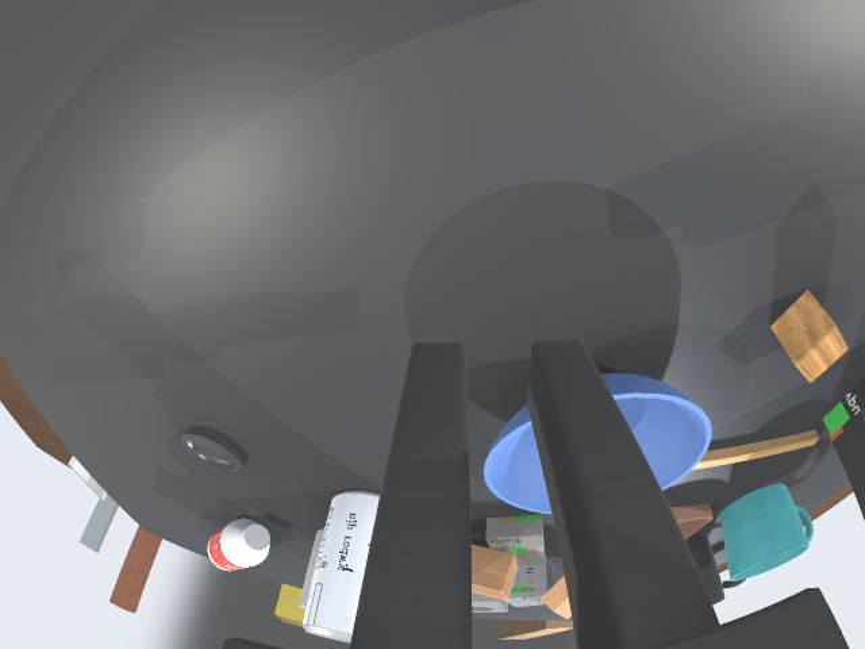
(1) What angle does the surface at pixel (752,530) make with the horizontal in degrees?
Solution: 87°.
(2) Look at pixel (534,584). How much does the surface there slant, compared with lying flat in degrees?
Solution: 90°.
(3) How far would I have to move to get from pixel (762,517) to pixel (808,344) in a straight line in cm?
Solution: 25 centimeters.
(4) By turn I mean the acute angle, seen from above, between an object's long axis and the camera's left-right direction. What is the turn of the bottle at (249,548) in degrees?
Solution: 52°.
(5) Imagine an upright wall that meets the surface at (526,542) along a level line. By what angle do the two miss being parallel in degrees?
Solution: 89°.
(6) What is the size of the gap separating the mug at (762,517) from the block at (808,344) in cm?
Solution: 22 centimeters.
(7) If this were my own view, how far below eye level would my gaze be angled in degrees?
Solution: 49°.
